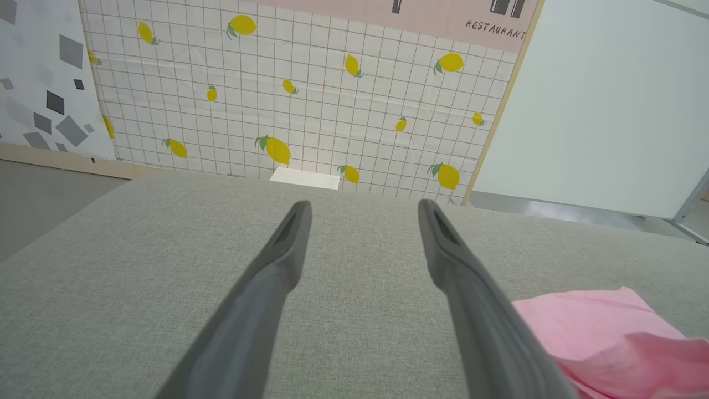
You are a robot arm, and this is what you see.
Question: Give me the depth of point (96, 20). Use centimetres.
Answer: 70.6 centimetres

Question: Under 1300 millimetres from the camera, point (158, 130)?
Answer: Yes

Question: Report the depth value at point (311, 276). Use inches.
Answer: 9.9 inches

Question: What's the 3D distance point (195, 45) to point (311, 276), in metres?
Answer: 0.794 metres

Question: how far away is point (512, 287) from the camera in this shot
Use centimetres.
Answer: 27.4 centimetres

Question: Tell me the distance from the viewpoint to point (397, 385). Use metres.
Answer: 0.180 metres

